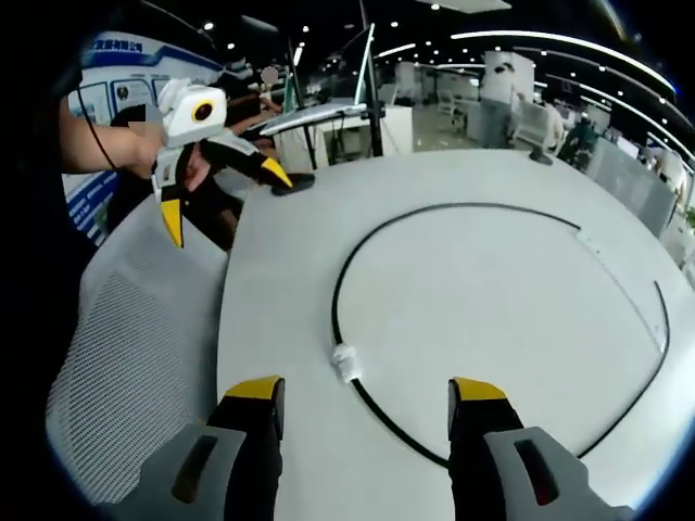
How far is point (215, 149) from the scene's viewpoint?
205 mm

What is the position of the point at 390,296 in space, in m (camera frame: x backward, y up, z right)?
(-0.242, -0.029, 0.035)

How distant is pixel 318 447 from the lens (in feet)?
0.457

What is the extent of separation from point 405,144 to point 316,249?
1876 mm

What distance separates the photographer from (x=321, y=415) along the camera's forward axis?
0.160 meters

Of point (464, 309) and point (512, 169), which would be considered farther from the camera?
point (512, 169)

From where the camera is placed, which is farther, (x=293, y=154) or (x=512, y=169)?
(x=293, y=154)

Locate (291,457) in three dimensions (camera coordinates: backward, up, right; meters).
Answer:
(-0.133, -0.151, -0.053)

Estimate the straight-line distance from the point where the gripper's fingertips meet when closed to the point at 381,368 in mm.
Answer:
68

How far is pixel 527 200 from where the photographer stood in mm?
371

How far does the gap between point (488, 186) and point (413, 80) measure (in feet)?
17.454

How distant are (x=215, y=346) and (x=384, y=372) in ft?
0.692

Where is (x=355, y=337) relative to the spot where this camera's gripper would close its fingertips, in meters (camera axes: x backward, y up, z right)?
(-0.087, -0.002, -0.006)

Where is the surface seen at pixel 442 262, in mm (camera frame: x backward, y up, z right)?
(-270, 10, 105)

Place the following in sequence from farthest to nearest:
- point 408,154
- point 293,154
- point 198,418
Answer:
point 293,154, point 408,154, point 198,418

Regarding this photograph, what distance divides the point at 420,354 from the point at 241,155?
0.961 ft

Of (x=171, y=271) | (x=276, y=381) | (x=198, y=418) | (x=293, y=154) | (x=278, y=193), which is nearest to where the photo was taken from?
(x=276, y=381)

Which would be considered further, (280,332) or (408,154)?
(408,154)

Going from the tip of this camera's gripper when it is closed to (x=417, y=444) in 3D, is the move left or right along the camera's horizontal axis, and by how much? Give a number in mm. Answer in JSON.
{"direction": "right", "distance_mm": 41}

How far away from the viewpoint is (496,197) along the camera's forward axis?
380mm

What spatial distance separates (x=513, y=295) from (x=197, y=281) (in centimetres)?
40.9

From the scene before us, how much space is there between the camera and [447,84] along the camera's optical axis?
10.938 feet

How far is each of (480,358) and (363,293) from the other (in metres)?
0.140

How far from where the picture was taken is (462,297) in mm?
229

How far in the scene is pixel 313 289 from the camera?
0.854 feet

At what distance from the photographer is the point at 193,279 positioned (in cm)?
26.3

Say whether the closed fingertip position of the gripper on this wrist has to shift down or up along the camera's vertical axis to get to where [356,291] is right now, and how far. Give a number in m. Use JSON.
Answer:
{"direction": "up", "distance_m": 0.038}
